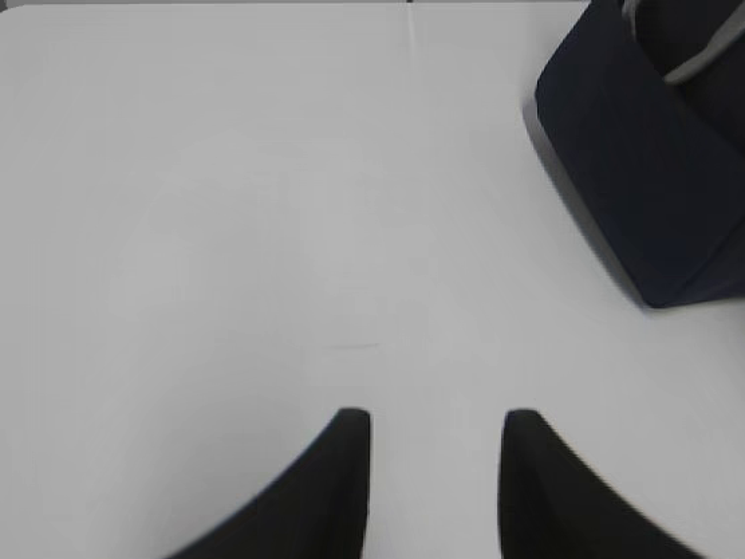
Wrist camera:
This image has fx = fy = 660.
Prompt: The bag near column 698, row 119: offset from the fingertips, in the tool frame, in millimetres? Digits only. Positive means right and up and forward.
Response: (+154, +31, +302)

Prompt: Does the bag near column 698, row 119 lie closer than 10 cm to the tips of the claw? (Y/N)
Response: N

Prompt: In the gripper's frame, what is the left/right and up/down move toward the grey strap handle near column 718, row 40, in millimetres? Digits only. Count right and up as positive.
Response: (+160, +74)

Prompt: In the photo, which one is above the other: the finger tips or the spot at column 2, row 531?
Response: the finger tips

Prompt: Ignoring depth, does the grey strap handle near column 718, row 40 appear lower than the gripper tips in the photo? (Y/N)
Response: N

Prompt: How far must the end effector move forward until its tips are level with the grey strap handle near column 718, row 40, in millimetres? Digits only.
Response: 305

